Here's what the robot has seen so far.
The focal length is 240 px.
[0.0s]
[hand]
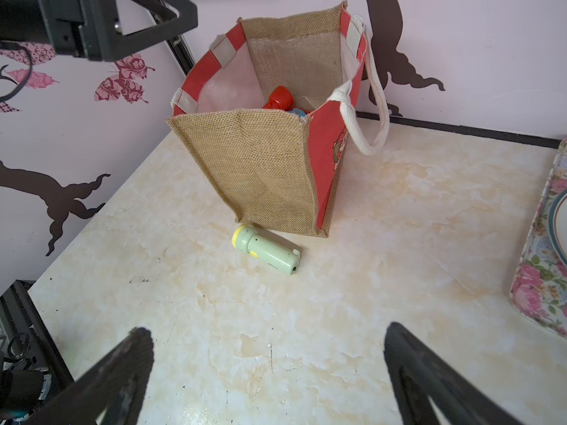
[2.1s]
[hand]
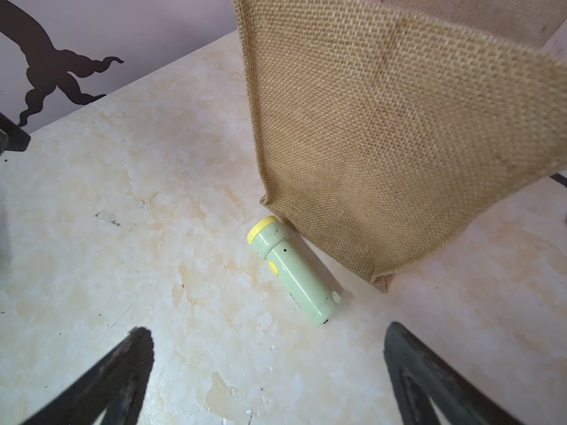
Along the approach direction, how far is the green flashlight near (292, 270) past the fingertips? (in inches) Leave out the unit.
5.5
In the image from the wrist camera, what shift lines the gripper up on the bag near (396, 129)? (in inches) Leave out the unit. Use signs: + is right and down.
(2.9, -2.5)
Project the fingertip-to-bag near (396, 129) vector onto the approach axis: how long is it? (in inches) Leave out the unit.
3.2
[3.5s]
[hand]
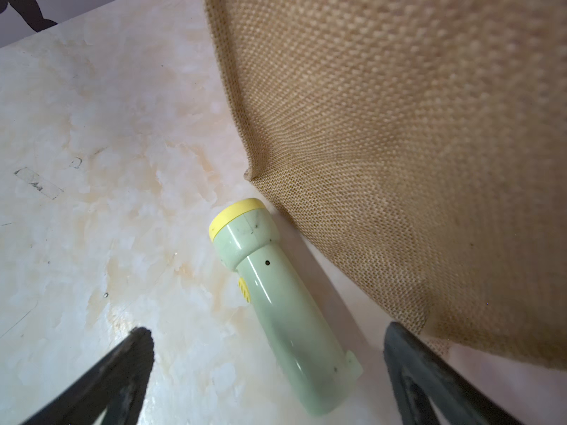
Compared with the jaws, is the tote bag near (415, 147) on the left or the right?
right
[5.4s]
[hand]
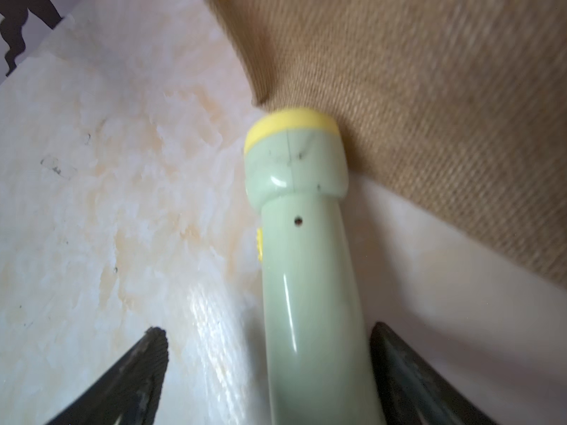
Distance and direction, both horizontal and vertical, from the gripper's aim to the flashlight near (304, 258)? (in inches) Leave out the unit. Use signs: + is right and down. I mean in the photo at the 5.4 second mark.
(0.5, -1.3)
